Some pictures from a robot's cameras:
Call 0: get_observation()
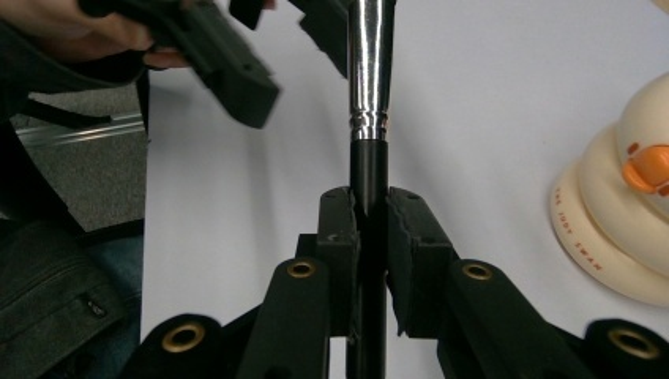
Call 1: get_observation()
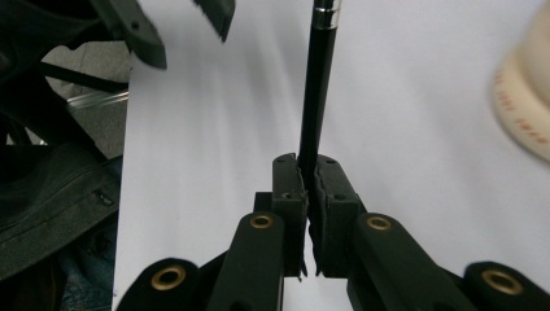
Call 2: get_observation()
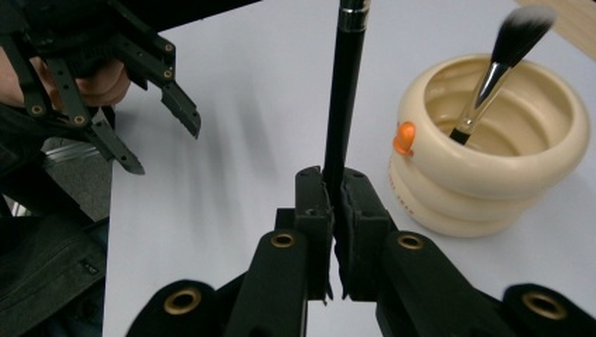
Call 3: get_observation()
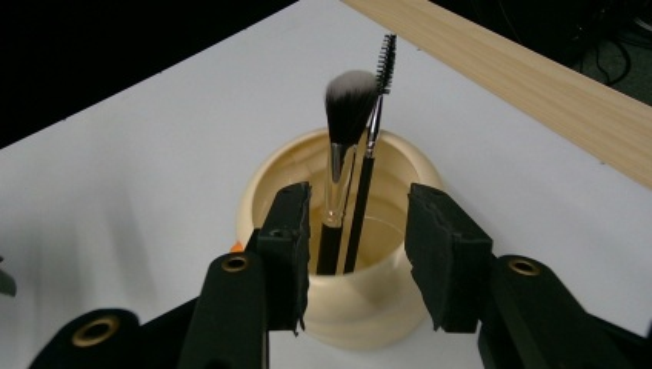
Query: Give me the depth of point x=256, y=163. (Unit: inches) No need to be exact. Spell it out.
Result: Twelve inches
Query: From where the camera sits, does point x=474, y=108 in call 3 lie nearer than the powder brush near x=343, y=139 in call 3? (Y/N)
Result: N
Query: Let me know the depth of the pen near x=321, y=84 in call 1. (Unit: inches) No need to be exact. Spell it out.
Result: Three inches
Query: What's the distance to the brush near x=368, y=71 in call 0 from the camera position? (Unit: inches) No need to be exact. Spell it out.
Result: Four inches
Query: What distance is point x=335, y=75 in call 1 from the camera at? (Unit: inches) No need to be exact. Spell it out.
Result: Nine inches
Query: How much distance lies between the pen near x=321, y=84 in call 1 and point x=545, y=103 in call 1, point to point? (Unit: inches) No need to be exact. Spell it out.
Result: Five inches
